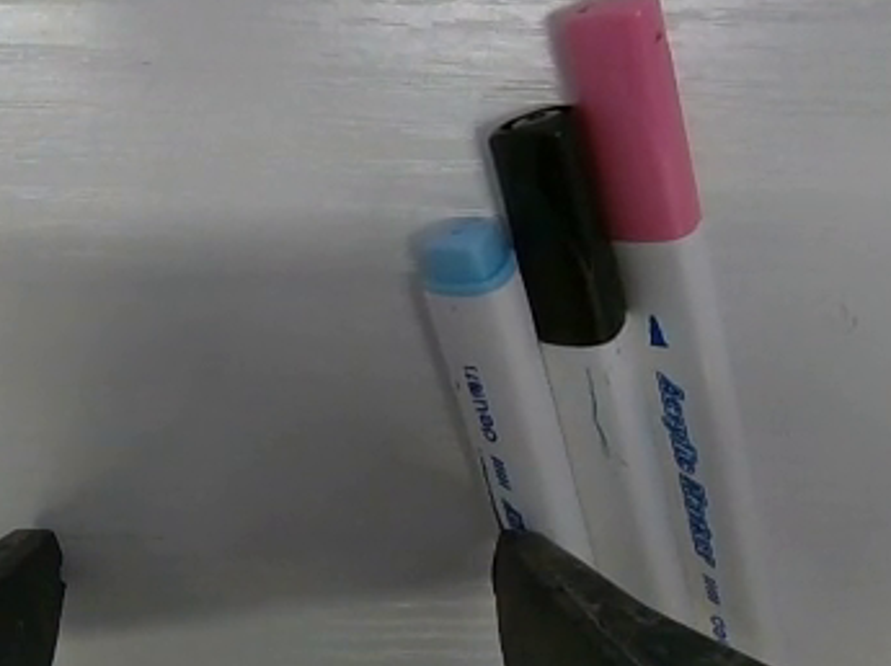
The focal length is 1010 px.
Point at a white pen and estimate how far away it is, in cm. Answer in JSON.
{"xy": [541, 161], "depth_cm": 12.8}
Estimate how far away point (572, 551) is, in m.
0.152
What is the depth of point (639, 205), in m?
0.131
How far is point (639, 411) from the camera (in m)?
0.144
